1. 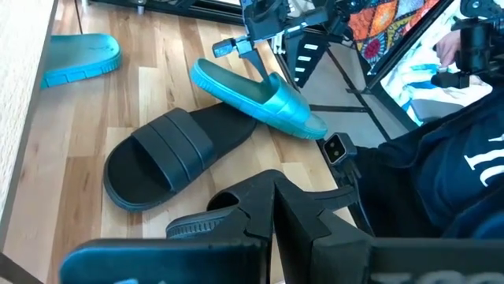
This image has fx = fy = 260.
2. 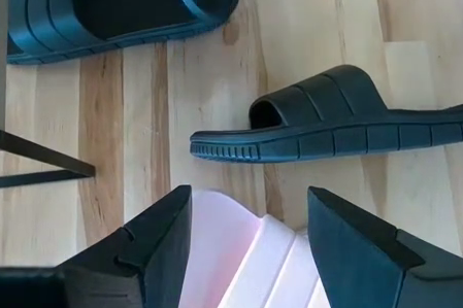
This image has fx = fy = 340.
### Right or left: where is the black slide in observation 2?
right

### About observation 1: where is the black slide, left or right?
left

